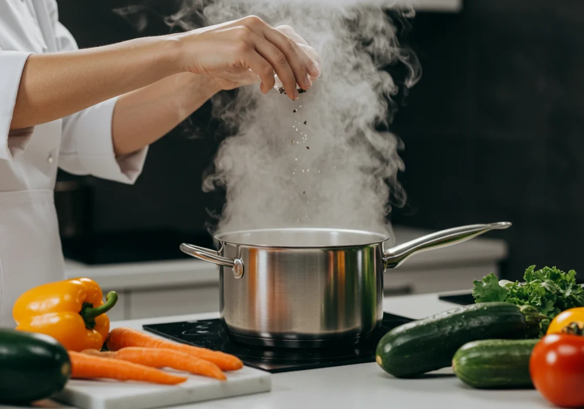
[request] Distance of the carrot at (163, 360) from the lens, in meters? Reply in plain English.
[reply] The carrot at (163, 360) has a depth from the camera of 1.29 m.
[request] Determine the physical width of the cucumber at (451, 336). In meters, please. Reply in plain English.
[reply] Side to side, the width of the cucumber at (451, 336) is about 0.06 m.
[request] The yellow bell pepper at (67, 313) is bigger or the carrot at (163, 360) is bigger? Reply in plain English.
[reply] When the yellow bell pepper at (67, 313) is compared to the carrot at (163, 360), the one with the greater longest dimension is the carrot.
